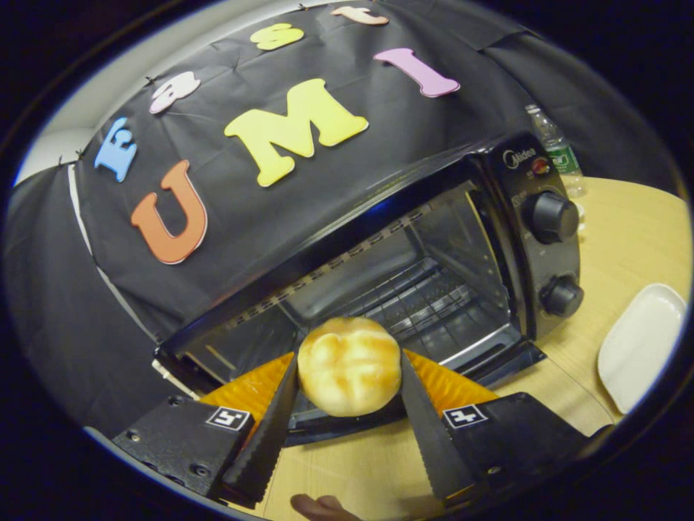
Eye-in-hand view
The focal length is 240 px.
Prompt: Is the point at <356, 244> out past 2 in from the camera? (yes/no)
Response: Yes

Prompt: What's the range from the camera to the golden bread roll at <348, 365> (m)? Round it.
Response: Roughly 0.11 m

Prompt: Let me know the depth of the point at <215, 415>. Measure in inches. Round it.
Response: Roughly 2 in

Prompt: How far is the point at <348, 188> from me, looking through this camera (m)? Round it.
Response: Roughly 0.58 m

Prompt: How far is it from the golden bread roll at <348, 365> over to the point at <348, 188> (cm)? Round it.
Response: Roughly 54 cm

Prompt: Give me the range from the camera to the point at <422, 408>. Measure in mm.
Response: Roughly 75 mm

